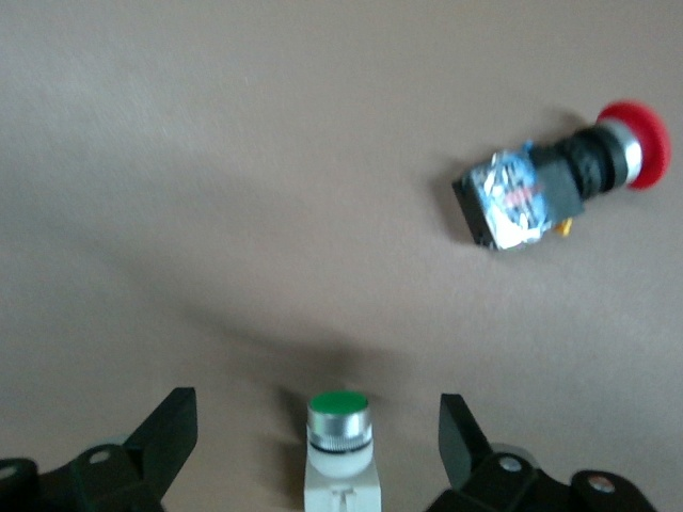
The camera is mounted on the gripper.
[request] In a photo editor, should I drag the upright green-capped button seen at (338, 444) left or right to bring it horizontally closer to the red-capped button seen at (560, 195)?
[reply] right
[request] In which direction, leftward or rightward from the camera, would a sideways sweep of the red-capped button seen at (560, 195) bring it into contact with the upright green-capped button seen at (338, 444)?
[reply] leftward
